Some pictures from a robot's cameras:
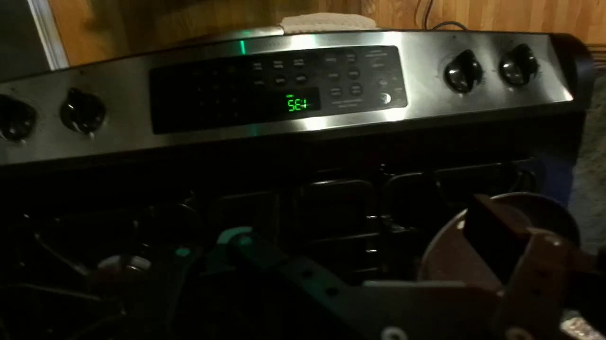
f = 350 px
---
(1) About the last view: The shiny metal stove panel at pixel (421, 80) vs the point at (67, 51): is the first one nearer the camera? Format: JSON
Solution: {"estimate": true}
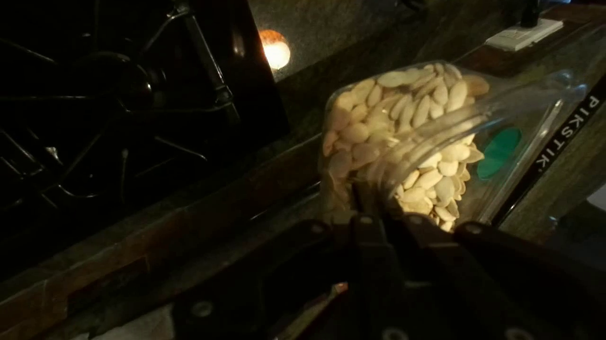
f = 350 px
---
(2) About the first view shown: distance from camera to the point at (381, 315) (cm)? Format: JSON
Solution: {"estimate_cm": 7.4}
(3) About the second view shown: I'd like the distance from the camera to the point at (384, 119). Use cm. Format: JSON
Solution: {"estimate_cm": 17.4}
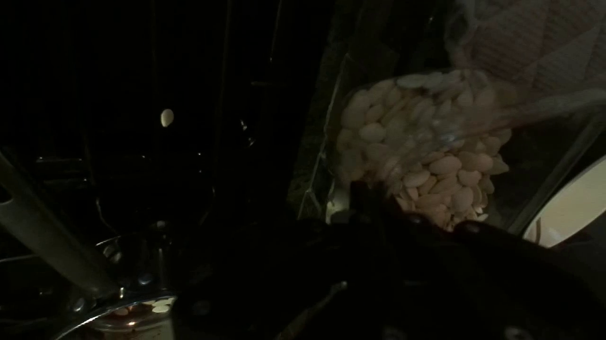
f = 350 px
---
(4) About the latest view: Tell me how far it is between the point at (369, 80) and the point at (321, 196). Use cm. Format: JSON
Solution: {"estimate_cm": 17.8}
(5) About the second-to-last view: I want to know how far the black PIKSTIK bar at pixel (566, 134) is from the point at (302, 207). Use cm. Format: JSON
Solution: {"estimate_cm": 53.1}
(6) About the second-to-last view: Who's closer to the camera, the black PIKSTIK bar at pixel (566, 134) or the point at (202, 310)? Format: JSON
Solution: {"estimate": "point at (202, 310)"}
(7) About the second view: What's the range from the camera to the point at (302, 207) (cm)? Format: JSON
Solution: {"estimate_cm": 39.4}
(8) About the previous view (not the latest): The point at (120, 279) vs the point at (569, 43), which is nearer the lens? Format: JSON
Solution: {"estimate": "point at (120, 279)"}
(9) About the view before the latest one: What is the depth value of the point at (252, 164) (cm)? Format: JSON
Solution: {"estimate_cm": 51.0}
